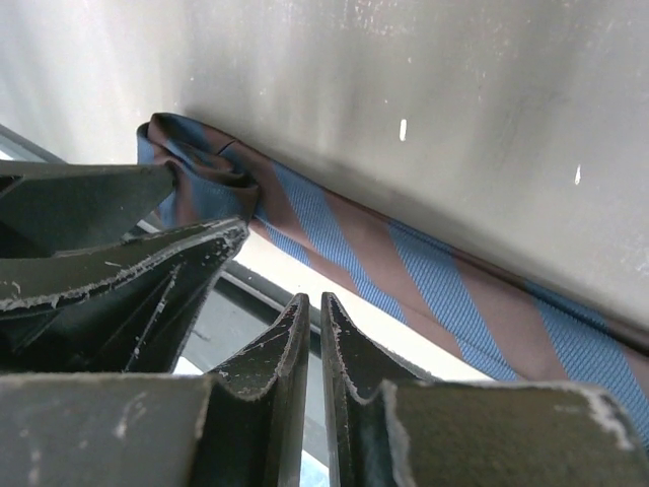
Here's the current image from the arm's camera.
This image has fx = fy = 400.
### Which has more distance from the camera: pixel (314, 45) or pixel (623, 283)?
pixel (314, 45)

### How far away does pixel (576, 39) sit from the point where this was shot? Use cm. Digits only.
11.1

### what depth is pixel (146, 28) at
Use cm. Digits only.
20.6

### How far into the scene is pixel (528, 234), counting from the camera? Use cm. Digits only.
14.4

